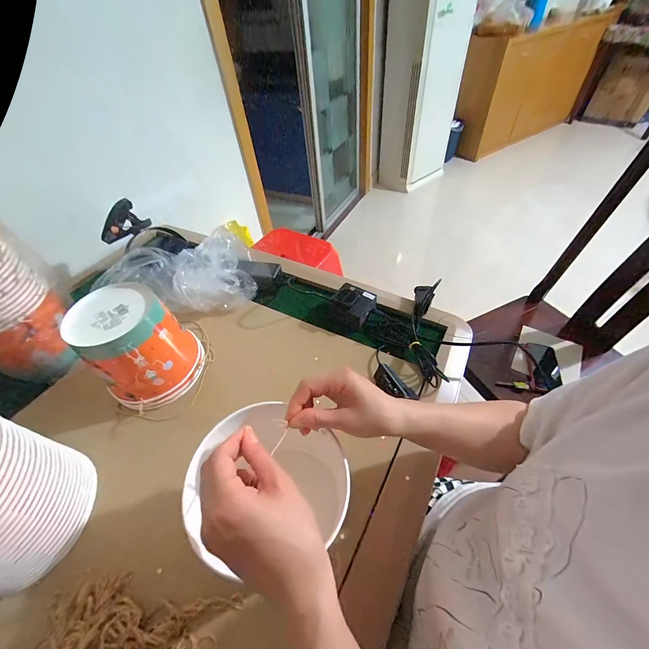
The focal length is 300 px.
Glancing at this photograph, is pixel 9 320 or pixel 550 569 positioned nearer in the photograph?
pixel 550 569

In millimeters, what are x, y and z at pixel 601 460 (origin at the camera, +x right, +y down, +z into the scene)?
(203, 100, 219)

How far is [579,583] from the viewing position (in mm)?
185

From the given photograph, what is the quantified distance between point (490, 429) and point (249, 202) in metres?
1.36

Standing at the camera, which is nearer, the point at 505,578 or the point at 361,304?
the point at 505,578

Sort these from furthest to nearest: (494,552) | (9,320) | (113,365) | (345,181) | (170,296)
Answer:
(345,181) > (170,296) > (9,320) > (113,365) > (494,552)

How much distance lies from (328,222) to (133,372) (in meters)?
2.16

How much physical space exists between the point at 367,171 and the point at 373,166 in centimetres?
6.3

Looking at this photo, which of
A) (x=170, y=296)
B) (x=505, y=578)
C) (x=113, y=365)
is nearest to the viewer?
(x=505, y=578)

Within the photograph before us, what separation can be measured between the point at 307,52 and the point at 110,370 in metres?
1.97

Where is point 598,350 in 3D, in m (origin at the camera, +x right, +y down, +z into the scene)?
(0.812, 0.077, 0.890)

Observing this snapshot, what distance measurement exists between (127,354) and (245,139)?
1.16 m

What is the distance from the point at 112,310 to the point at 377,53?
2.50 meters

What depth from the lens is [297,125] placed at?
193.0cm

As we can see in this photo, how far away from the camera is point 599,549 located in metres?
0.19

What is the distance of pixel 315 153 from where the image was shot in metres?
2.04

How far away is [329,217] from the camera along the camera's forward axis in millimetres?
2368

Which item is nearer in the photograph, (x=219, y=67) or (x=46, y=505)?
(x=46, y=505)

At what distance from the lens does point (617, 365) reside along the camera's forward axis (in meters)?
0.26

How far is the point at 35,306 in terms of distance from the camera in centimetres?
51.3

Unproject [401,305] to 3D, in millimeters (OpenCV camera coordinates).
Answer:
(163, -41, 631)

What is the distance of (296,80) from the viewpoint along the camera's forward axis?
66.62 inches

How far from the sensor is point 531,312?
1.02 meters
